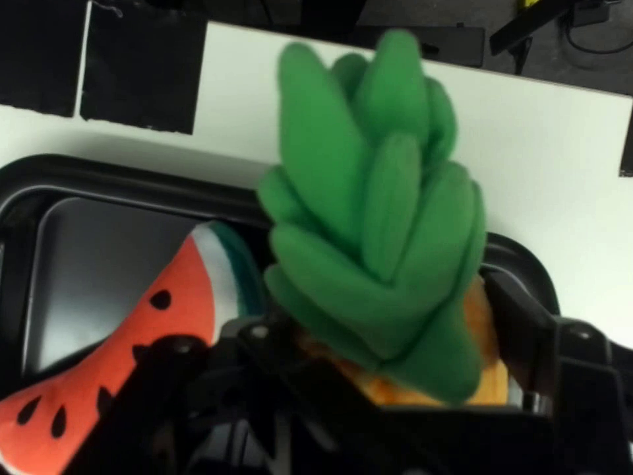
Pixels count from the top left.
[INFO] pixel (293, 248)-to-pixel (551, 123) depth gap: 11cm
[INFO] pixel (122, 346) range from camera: 18cm
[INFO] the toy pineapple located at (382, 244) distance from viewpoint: 10cm
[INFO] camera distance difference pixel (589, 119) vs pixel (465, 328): 10cm
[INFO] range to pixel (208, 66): 21cm
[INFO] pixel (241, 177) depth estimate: 21cm
